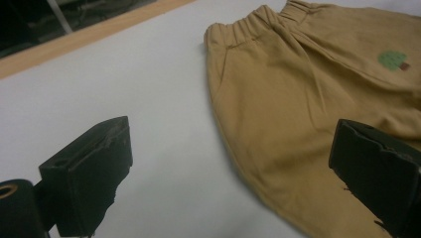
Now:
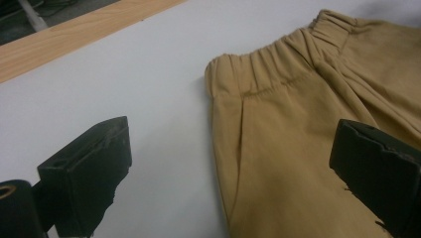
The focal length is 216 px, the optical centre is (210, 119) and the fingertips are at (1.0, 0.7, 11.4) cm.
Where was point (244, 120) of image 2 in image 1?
[227, 59]
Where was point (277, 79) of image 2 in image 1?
[249, 37]
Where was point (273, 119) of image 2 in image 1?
[245, 59]
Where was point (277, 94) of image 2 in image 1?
[249, 45]
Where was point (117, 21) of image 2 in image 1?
[146, 16]
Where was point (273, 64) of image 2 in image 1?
[247, 28]
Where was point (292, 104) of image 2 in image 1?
[258, 50]
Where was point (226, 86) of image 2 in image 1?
[216, 40]
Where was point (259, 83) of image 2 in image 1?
[238, 40]
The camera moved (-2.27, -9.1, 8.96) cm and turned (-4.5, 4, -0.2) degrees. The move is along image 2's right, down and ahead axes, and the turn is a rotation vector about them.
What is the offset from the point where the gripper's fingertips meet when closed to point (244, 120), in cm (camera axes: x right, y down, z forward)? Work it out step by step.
In image 1: (227, 59)
Lens distortion: small
Without the rotation = (227, 59) rotated by (4.5, -4, 0.2) degrees = (212, 41)
Parallax in y = 41 − 120 = -79 px
Pixels from centre = 41 − 119 = -78 px
Depth = (focal length × move down − pixels from centre × move ahead) ÷ parallax = (216 × (-9.1) − (-78) × 8.96) ÷ (-79) = (-1965.6 − (-698.88)) ÷ (-79) = -1266.72 ÷ (-79) = 16.0 cm
Right of the camera = (x − centre x) × depth ÷ focal length = (244 − 210) × 16.0 ÷ 216 = 2.5 cm
Down from the camera = (y − centre y) × depth ÷ focal length = (120 − 119) × 16.0 ÷ 216 = 0.1 cm
Offset = (right, down, depth) − fingertips = (2.5, 0.1, 16.0) − (1.0, 0.7, 11.4) = (1.5, -0.6, 4.6) cm
Between the fingers? no
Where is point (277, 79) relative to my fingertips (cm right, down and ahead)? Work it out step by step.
In image 1: (249, 37)
Lens distortion: small
Without the rotation = (249, 37) rotated by (4.5, -4, 0.2) degrees = (235, 18)
Parallax in y = 18 − 79 = -61 px
Pixels from centre = 18 − 119 = -101 px
Depth = (focal length × move down − pixels from centre × move ahead) ÷ parallax = (216 × (-9.1) − (-101) × 8.96) ÷ (-61) = (-1965.6 − (-904.96)) ÷ (-61) = -1060.64 ÷ (-61) = 17.4 cm
Right of the camera = (x − centre x) × depth ÷ focal length = (277 − 210) × 17.4 ÷ 216 = 5.4 cm
Down from the camera = (y − centre y) × depth ÷ focal length = (79 − 119) × 17.4 ÷ 216 = -3.2 cm
Offset = (right, down, depth) − fingertips = (5.4, -3.2, 17.4) − (1.0, 0.7, 11.4) = (4.4, -3.9, 6.0) cm
Between the fingers? no
